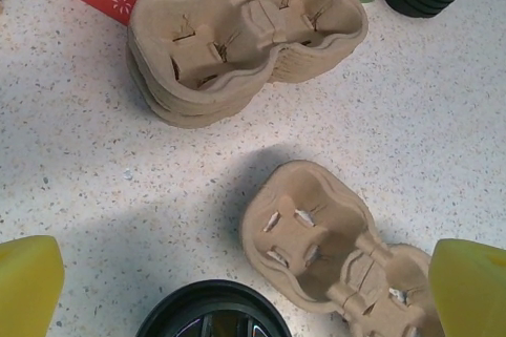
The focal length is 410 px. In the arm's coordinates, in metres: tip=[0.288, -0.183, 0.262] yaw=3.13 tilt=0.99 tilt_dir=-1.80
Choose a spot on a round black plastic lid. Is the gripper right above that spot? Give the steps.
Round black plastic lid: at (212, 319)
Going straight down, the gripper lands at: (163, 294)
Offset right in the picture ≈ 0.024 m
Offset up in the picture ≈ -0.013 m
Picture right, in the arm's axes = (cos(yaw), sin(yaw)) = (cos(3.13), sin(3.13)) = (-1.000, 0.012)
Picture up, in the arm's axes = (-sin(yaw), cos(yaw)) = (-0.012, -1.000)
Move = offset right · picture right + offset up · picture up = 0.024 · (-1.000, 0.012) + (-0.013) · (-0.012, -1.000) = (-0.024, 0.013) m
New position = tip + move = (0.288, -0.183) + (-0.024, 0.013) = (0.264, -0.170) m
Distance to move = √((-0.024)² + 0.013²) = 0.027 m
Lined up (within 0.02 m)? 0.027 ≥ 0.02, so no
